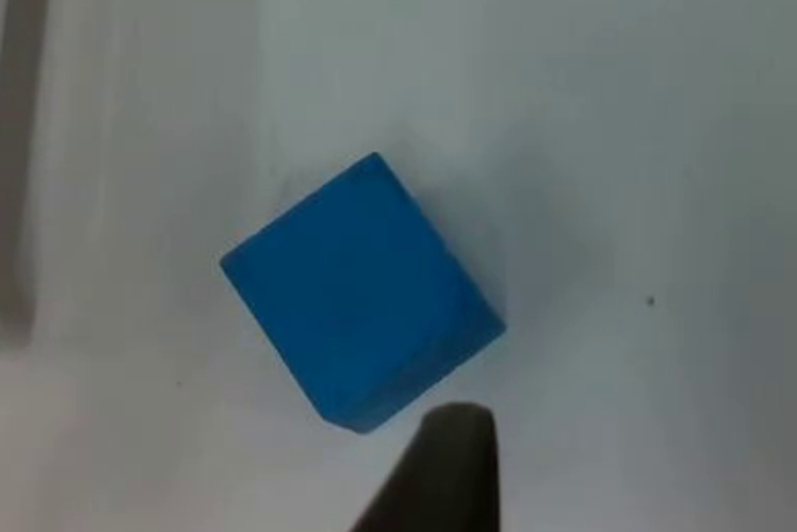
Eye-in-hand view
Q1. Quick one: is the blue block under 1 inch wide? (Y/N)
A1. N.

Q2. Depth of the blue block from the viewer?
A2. Approximately 12.0 inches.

